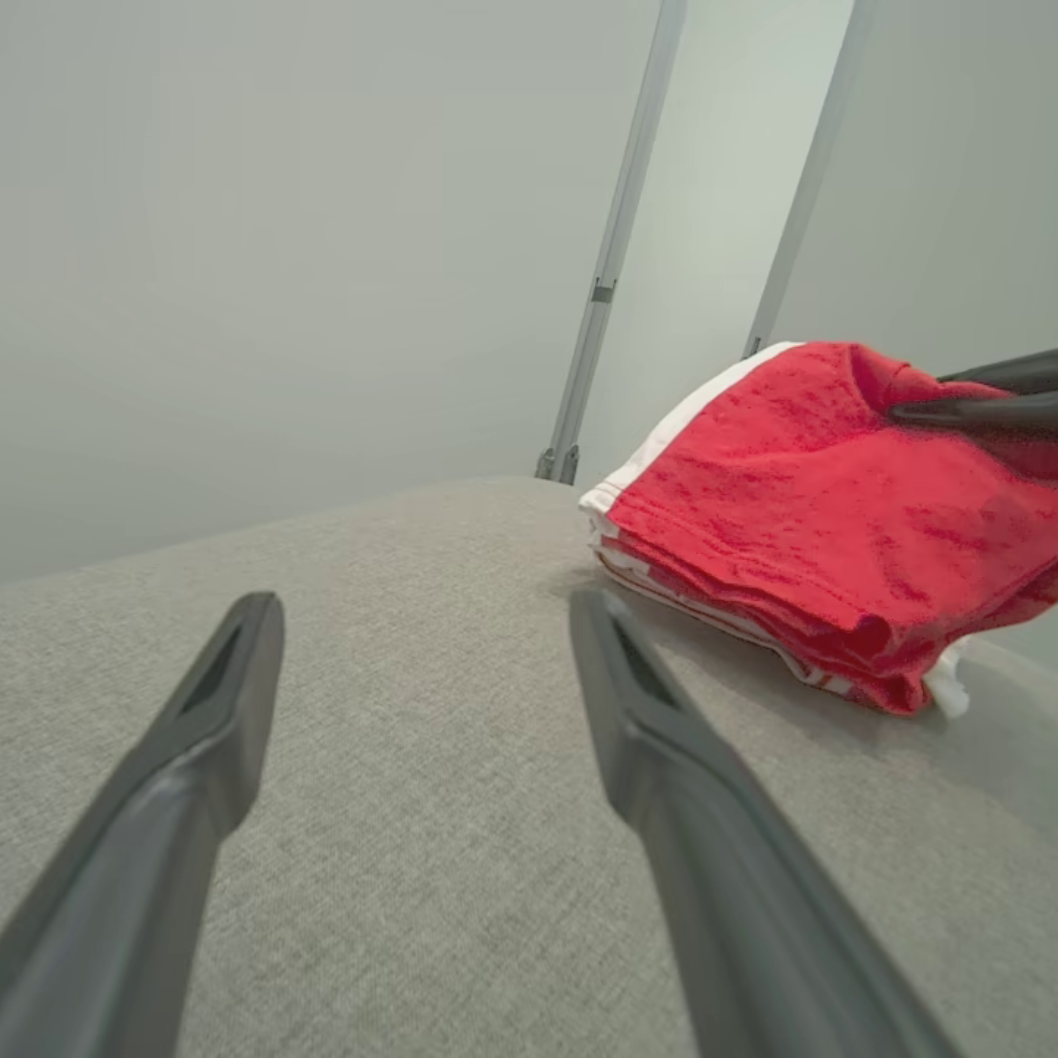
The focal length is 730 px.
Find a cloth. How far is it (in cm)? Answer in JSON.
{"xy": [863, 538], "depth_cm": 29.7}
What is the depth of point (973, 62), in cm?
76.0
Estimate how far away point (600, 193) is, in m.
1.02
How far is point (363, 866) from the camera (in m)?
0.19
